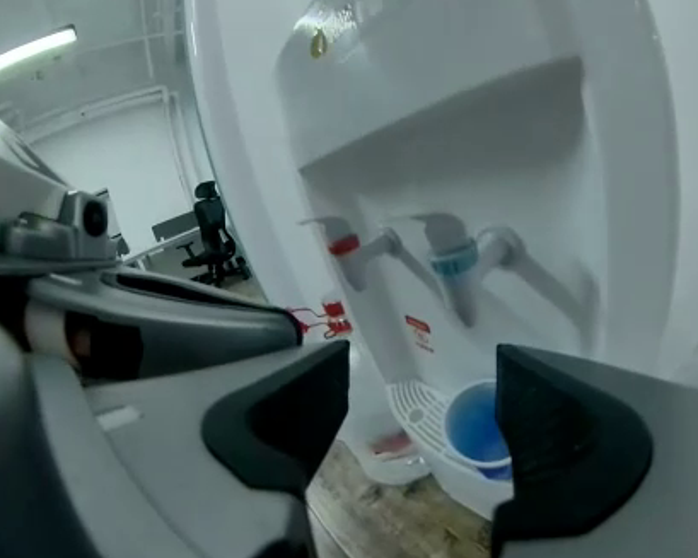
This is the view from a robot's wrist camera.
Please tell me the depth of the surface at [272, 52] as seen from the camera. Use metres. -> It's roughly 0.557 m from the lens.
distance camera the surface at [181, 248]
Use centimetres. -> 279.1 cm or so.
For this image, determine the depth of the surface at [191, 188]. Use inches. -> Roughly 127.4 in from the viewpoint.
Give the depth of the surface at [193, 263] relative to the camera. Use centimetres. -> Approximately 285.7 cm.
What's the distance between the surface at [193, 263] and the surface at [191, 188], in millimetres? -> About 1126 mm.
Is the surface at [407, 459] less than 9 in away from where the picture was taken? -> no
